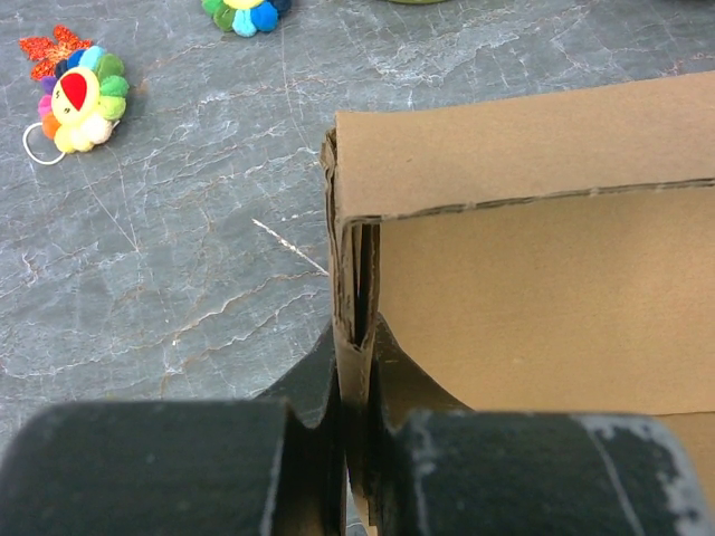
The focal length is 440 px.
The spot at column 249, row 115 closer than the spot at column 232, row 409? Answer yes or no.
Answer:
No
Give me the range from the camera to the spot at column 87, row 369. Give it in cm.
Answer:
~26 cm
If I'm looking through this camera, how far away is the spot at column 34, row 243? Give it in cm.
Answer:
~28 cm
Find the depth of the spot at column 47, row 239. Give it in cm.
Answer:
~28 cm
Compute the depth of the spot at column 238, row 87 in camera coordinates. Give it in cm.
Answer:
~30 cm
